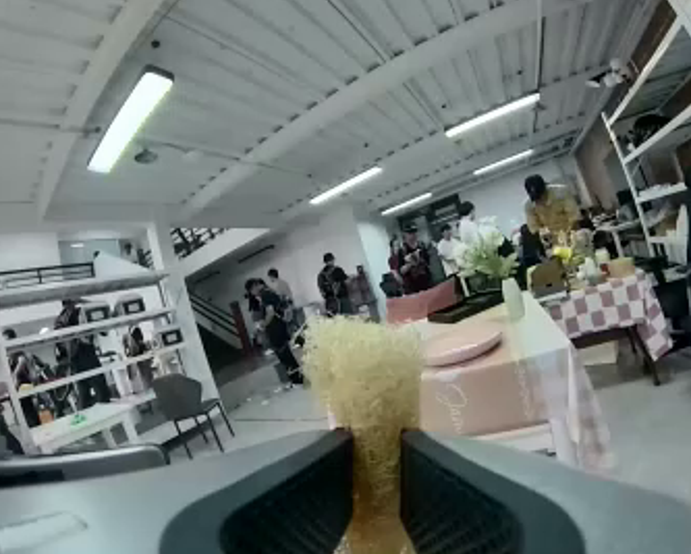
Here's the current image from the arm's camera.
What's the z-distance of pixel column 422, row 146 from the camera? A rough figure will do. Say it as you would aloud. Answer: four hundred forty centimetres
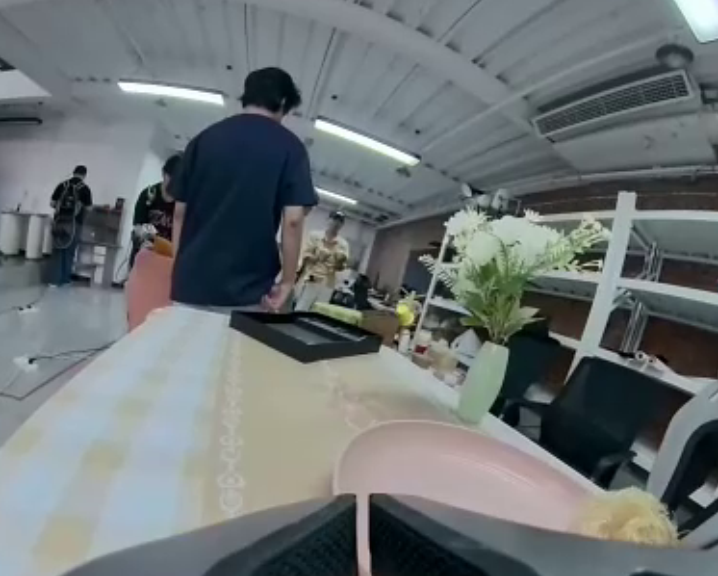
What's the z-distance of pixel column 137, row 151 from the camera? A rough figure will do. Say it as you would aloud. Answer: three hundred ninety-three centimetres
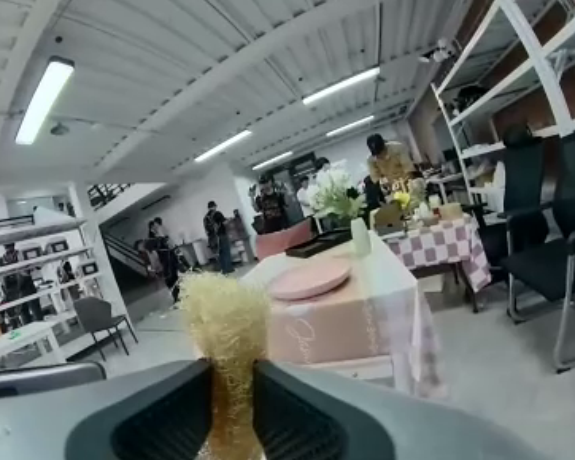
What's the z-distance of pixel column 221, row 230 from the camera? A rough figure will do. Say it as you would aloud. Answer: four hundred fifty-five centimetres
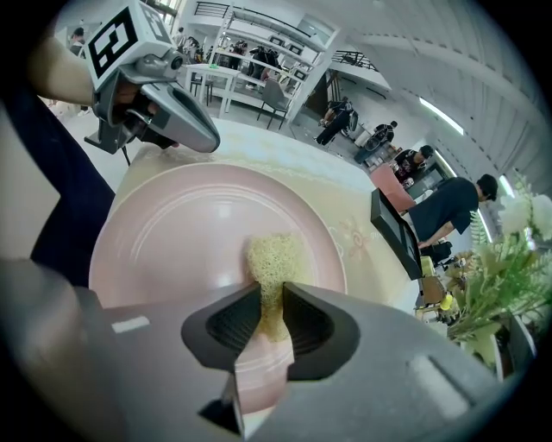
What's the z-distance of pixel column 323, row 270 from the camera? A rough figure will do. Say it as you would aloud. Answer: fifteen centimetres
